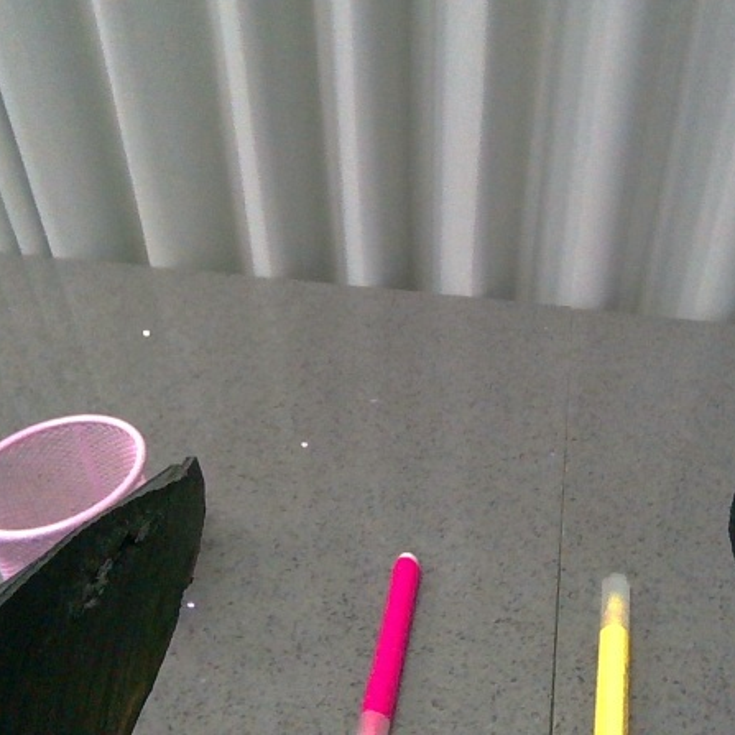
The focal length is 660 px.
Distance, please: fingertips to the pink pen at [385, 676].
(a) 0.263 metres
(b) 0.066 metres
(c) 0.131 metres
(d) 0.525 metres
(a)
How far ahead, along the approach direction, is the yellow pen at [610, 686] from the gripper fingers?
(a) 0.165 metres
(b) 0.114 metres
(b)
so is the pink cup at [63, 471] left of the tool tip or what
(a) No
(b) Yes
(b)
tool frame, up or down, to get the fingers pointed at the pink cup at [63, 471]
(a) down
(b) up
(a)
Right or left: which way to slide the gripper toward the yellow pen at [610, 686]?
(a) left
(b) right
(b)
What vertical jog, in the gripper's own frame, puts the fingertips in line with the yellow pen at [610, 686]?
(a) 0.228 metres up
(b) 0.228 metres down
(b)
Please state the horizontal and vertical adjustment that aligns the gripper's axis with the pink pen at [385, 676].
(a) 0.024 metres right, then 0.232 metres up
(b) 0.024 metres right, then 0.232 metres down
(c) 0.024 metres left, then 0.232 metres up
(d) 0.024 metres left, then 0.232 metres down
(d)
